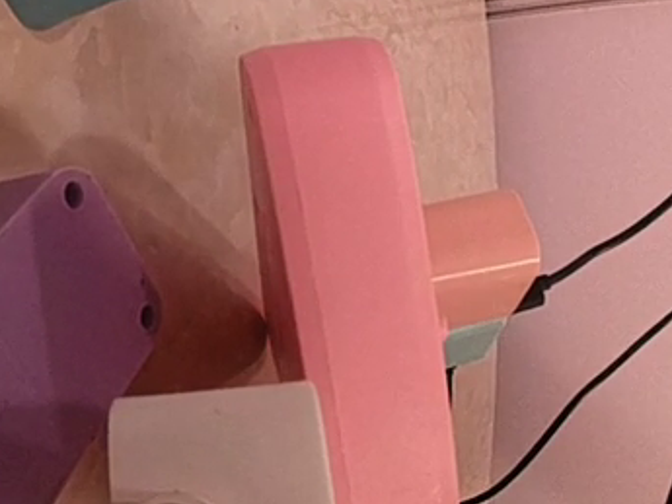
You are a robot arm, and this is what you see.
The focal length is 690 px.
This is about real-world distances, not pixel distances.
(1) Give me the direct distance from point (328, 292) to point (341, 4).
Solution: Around 252 mm.
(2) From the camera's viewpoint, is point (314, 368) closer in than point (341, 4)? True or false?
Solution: True.
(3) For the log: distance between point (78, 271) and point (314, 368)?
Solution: Around 53 mm.
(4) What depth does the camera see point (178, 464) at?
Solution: Around 91 mm.
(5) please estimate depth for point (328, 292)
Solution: Around 137 mm.
